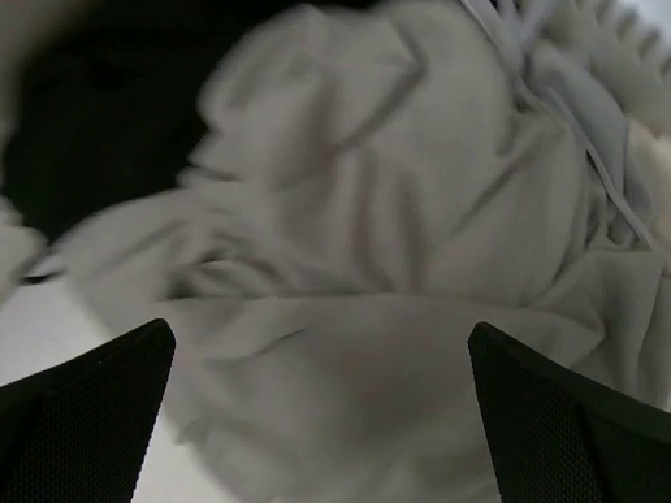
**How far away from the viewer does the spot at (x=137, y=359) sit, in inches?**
4.9 inches

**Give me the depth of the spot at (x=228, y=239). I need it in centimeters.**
24.0 centimeters

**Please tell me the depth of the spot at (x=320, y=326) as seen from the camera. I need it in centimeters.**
21.6 centimeters

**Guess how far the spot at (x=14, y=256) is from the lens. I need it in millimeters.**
458 millimeters

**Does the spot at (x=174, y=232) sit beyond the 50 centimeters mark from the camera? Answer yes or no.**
No

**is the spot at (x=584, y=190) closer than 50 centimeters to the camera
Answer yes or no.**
Yes

